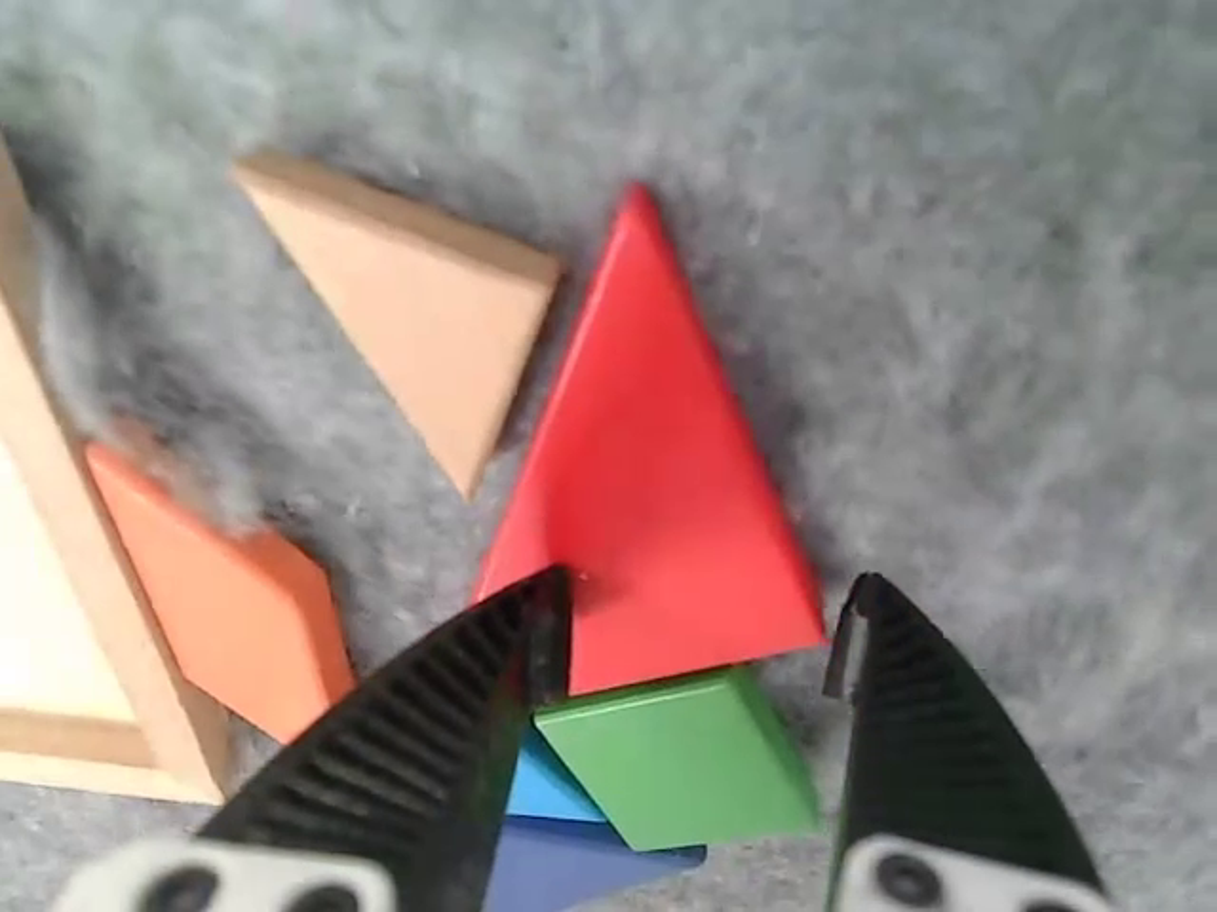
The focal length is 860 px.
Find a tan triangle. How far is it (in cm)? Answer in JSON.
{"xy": [442, 299], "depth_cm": 9.1}
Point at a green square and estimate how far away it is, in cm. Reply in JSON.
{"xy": [687, 760], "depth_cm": 13.6}
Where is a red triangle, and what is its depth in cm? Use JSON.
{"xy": [643, 493], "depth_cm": 10.8}
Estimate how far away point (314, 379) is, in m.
0.108
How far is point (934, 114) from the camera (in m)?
0.082
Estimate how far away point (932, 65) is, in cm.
7.9
